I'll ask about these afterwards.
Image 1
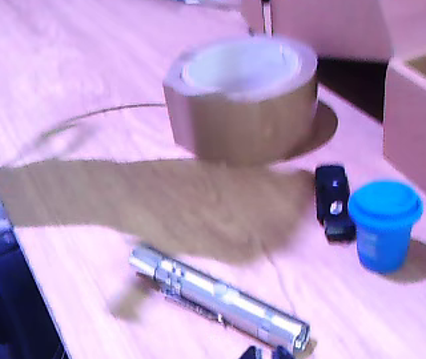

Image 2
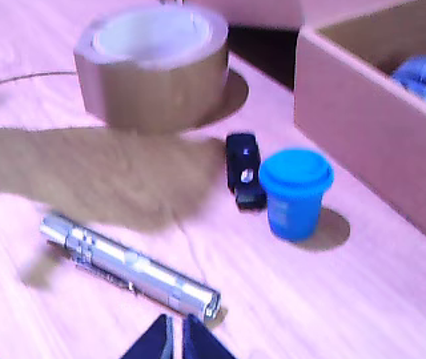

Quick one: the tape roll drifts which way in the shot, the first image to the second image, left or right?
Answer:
left
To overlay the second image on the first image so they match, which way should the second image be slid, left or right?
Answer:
right
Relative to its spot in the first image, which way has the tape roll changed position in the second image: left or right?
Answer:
left
